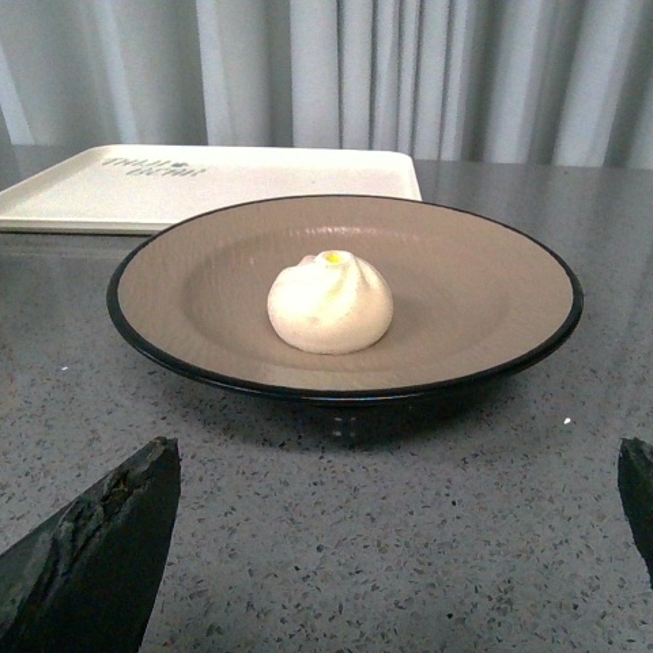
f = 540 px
With the camera turning rightward, would whatever is at the centre of the current view leave the shot earlier or later than the round plate at x=486, y=299? Format: JSON
Answer:
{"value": "earlier"}
Hit the rectangular cream-white tray at x=112, y=189 from its right side, as seen in the image: would it move toward the picture's middle? Format: JSON
Answer:
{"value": "no"}
